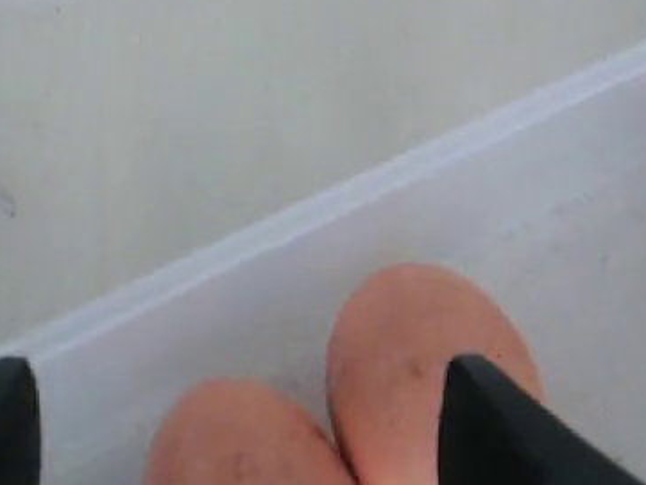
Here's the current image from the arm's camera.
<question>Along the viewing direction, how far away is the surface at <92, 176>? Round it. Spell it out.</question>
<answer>twenty-four centimetres</answer>
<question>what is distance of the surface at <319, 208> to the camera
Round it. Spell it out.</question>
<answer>twenty-four centimetres</answer>
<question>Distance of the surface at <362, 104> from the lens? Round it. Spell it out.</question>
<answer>twenty-five centimetres</answer>
